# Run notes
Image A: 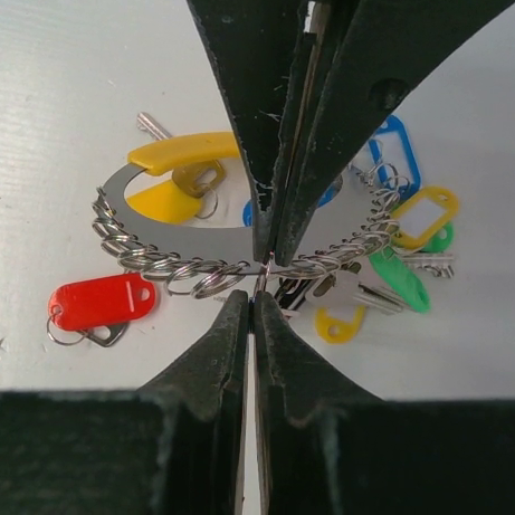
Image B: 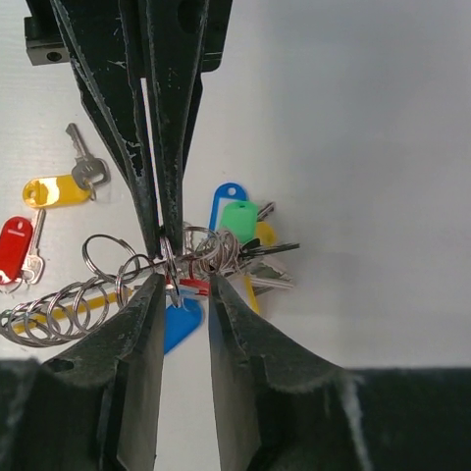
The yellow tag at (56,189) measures 2 cm across.
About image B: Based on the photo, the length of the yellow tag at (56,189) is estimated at 4 cm.
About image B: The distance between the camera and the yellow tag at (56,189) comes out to 30 cm.
